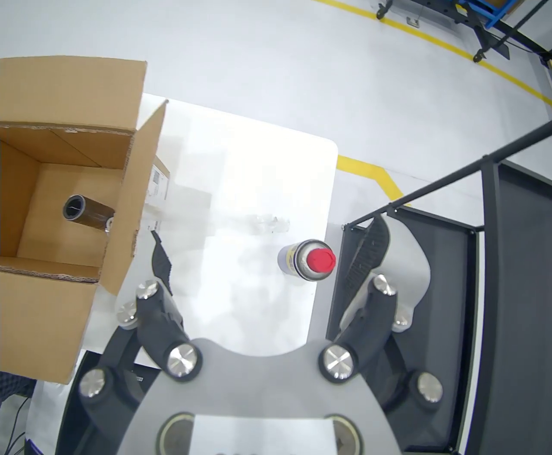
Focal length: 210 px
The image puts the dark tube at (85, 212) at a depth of 30 cm.
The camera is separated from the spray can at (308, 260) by 30 cm.
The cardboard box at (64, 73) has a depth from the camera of 30 cm.
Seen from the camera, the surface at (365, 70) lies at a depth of 147 cm.
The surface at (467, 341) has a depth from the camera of 65 cm.
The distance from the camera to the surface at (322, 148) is 53 cm.
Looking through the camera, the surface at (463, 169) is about 47 cm away.
